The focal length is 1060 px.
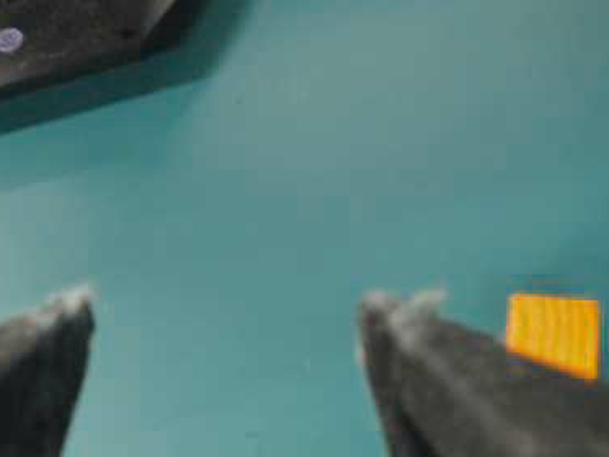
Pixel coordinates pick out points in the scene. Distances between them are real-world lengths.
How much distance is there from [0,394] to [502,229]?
226mm

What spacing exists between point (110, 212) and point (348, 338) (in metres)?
0.082

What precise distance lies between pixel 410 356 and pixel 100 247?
0.207 meters

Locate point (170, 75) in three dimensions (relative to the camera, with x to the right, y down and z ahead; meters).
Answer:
(-0.043, -0.049, 0.342)

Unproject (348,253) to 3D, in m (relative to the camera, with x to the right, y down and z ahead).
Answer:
(0.013, 0.008, 0.318)

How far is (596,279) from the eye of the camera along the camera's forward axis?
0.311 meters

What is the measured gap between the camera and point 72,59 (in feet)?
1.062

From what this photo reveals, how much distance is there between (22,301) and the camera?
1.012 feet

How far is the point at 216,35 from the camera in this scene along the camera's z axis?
0.349 m

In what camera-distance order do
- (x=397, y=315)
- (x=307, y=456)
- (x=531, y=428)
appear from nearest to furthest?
(x=531, y=428)
(x=397, y=315)
(x=307, y=456)

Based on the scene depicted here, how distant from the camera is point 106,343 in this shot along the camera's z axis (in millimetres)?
302

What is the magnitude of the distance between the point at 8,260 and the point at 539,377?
9.19 inches

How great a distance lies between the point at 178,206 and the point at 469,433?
0.230 metres

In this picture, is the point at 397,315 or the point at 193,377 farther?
the point at 193,377

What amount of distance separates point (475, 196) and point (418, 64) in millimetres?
49

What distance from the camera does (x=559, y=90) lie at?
33.7cm

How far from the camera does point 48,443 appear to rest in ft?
0.435

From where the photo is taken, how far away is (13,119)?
0.337m

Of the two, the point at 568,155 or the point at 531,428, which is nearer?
the point at 531,428

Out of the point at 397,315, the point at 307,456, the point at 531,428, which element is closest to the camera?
the point at 531,428

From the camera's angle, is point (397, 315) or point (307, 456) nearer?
point (397, 315)

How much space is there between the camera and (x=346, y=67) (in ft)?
1.128

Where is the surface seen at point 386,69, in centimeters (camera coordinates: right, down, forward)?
(2.6, -5.1, 34.3)
